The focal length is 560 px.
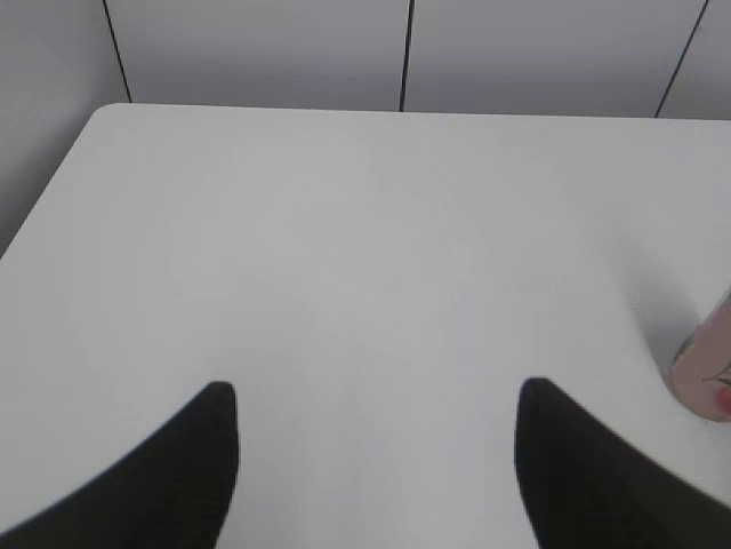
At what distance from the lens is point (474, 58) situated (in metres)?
0.634

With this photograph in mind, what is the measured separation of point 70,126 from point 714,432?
0.599 m

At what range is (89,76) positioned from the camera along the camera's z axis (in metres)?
0.582

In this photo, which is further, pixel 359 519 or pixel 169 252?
pixel 169 252

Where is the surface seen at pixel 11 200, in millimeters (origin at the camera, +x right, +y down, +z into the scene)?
(-304, -49, 482)

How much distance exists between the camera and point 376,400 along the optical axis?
35.3cm

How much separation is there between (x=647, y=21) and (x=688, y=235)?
0.855 feet

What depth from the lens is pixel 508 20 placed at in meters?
0.606

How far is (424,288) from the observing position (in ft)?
1.399

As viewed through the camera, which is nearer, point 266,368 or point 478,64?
point 266,368

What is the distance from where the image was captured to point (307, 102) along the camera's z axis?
0.666m

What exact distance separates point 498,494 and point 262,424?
0.464 feet

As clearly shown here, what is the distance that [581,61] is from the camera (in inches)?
25.02

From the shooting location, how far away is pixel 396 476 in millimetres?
319

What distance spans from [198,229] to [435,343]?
0.703ft

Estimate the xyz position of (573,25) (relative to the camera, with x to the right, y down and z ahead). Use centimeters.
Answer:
(22.1, -25.1, 61.0)

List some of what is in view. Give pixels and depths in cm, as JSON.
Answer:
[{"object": "master kong oolong tea bottle", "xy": [707, 378], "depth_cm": 34.5}, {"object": "grey panelled wall", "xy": [264, 52], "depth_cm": 62.6}]

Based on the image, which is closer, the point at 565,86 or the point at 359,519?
the point at 359,519
